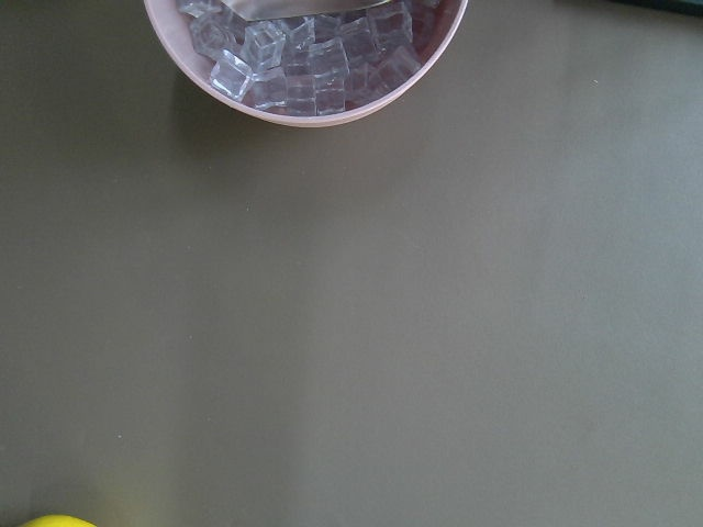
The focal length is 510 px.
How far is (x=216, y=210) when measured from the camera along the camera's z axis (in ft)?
1.293

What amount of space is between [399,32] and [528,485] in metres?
0.343

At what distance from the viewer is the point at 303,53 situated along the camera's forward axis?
1.112 feet

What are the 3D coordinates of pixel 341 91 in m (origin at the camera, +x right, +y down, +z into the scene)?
(-0.008, -0.115, 0.341)

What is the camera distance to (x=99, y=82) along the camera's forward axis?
0.397 meters

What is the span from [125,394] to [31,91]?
0.249m

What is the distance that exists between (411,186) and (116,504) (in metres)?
0.336

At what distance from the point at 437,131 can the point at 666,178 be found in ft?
0.588

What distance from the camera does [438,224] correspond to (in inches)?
15.42

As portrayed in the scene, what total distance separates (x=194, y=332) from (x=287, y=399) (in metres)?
0.088

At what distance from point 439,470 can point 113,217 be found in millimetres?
319

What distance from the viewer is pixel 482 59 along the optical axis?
0.393 meters

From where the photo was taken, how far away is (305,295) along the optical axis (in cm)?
39.3

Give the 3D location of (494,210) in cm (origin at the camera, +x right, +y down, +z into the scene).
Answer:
(10.9, -4.0, 39.1)

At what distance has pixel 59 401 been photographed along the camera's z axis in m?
0.394

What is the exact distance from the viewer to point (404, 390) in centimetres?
39.1

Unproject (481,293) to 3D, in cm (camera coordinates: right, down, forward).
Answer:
(9.9, 2.4, 39.1)

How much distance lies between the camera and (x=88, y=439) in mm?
394
